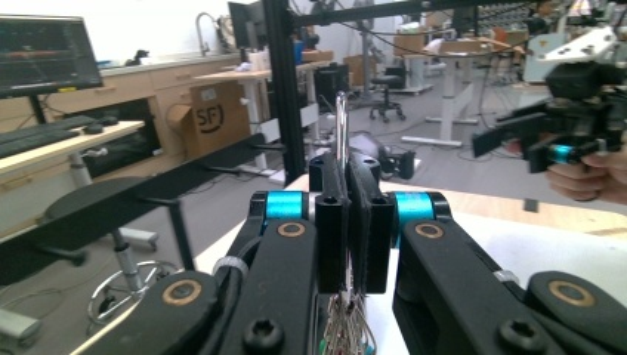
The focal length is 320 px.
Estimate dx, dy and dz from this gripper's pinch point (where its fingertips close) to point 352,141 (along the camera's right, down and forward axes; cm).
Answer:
(24.5, -22.5, 192.4)

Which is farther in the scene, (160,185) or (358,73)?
(358,73)

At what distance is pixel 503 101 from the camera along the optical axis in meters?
3.494

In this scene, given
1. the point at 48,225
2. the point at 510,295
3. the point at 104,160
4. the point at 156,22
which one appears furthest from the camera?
the point at 156,22

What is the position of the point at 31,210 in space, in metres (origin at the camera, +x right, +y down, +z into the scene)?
(-1.252, 0.157, 1.417)

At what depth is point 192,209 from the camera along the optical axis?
6.441 ft

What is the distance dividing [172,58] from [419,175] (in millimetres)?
2287

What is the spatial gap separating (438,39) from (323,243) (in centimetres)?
262.1

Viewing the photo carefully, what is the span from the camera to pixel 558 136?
0.999 ft

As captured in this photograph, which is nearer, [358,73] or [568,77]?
[568,77]

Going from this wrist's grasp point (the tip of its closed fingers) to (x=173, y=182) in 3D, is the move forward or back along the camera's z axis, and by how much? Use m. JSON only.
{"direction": "forward", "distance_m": 0.145}

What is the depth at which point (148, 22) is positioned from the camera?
8.674 ft

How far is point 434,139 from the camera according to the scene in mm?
2589

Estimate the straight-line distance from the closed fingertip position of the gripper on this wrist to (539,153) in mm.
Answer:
275

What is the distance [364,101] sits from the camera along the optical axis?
3.911 metres

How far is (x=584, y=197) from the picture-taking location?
1.115 ft

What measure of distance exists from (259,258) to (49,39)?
1.800 meters

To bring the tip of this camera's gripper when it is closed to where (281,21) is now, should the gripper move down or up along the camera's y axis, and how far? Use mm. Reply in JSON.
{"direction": "up", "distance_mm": 592}

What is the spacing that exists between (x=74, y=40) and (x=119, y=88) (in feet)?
2.565

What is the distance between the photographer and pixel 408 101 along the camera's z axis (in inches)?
159.42

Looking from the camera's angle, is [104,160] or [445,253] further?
[104,160]

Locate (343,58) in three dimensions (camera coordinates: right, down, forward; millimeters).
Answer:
(411, -1536, 4189)

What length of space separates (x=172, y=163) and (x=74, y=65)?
121.3 cm

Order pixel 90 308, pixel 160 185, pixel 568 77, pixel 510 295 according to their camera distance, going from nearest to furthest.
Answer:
pixel 510 295
pixel 160 185
pixel 568 77
pixel 90 308

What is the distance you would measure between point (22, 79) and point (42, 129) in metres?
0.205

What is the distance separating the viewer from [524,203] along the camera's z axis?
1.838 ft

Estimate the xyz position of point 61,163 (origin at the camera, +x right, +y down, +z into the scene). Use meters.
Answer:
(-1.196, -0.058, 1.512)
